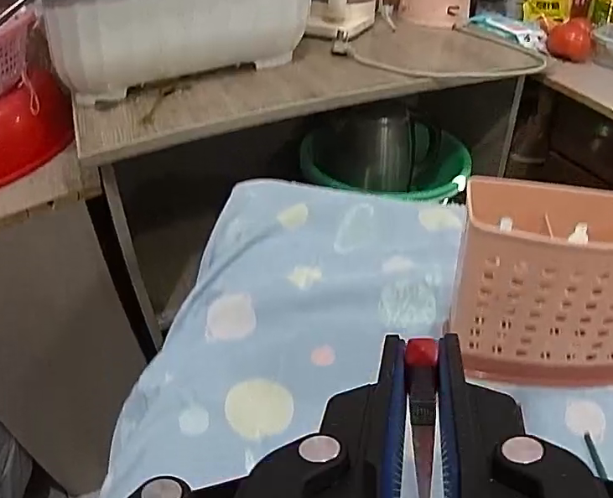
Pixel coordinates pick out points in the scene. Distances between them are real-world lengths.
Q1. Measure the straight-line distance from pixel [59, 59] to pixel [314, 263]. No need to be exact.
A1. About 44 centimeters apart.

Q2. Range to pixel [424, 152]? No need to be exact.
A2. Maybe 101 centimeters.

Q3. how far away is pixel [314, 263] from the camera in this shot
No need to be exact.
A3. Maybe 48 centimeters.

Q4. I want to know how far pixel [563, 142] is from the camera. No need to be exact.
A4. It's 99 centimeters away.

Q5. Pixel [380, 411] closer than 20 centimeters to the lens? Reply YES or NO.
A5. YES.

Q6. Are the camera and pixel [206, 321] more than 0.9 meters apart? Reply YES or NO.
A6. NO.

